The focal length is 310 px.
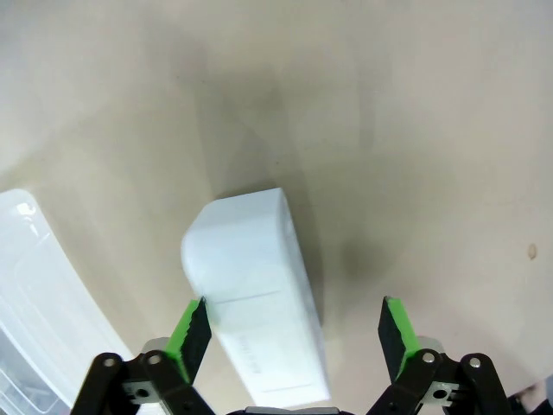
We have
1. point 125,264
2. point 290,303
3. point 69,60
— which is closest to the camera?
point 290,303

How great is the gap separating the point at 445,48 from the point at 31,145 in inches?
11.70

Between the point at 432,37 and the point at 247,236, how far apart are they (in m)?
0.155

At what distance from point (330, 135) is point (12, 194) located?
238mm

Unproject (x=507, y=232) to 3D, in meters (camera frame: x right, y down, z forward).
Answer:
(0.175, 0.014, 0.192)

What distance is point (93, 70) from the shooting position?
165 mm

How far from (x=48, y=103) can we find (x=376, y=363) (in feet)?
1.110

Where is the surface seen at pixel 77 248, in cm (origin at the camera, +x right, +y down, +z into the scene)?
(-16.2, 2.8, 21.8)

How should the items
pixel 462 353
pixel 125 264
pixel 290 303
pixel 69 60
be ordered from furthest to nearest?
1. pixel 462 353
2. pixel 125 264
3. pixel 69 60
4. pixel 290 303

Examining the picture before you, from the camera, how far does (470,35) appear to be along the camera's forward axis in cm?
14.4

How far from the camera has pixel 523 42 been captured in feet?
0.457

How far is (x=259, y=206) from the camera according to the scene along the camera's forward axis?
0.155 meters

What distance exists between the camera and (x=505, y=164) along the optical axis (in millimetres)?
173

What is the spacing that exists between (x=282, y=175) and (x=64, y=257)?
7.66 inches

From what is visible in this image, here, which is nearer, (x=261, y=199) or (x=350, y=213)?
(x=261, y=199)

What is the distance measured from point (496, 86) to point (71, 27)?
285 millimetres

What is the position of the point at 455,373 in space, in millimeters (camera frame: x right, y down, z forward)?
(59, 52, 82)

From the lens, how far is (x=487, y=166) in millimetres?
175

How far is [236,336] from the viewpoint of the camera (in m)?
0.148

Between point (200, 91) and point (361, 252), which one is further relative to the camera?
point (361, 252)

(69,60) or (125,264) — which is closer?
(69,60)

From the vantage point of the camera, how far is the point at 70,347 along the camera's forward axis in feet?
0.577

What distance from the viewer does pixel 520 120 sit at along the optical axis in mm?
161
